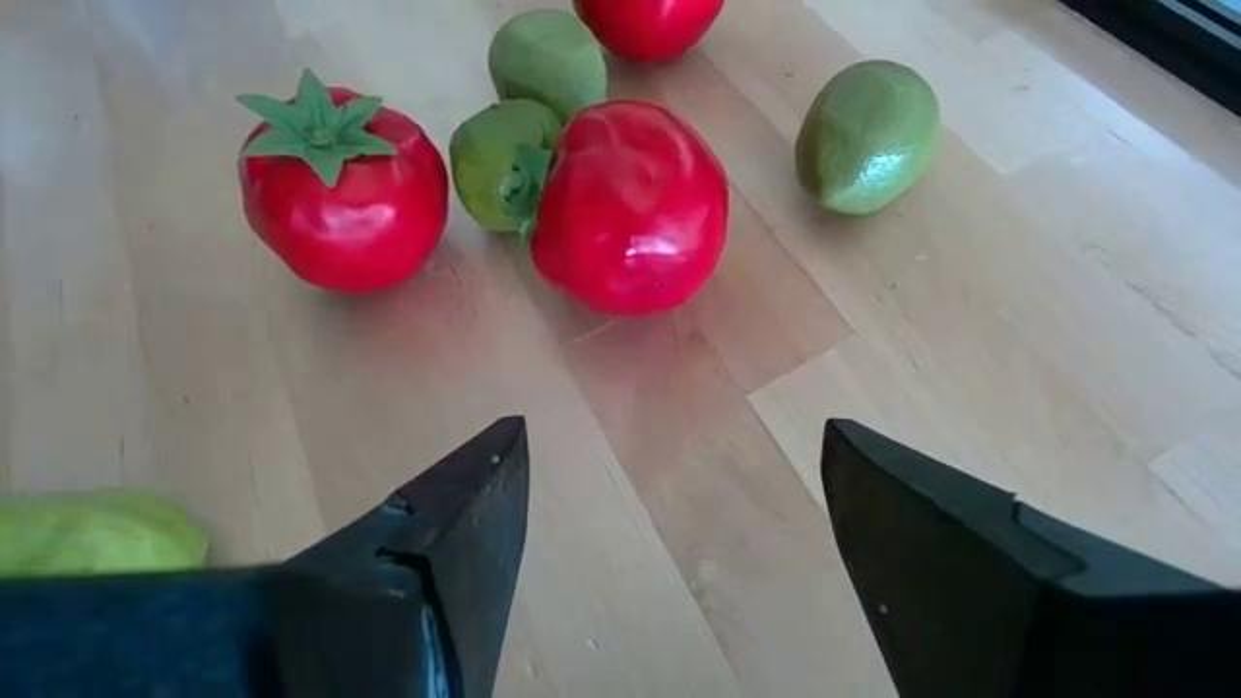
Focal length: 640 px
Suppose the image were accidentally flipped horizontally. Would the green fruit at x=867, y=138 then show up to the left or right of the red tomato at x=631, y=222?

left

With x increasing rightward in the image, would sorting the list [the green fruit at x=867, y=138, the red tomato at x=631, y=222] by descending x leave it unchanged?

yes

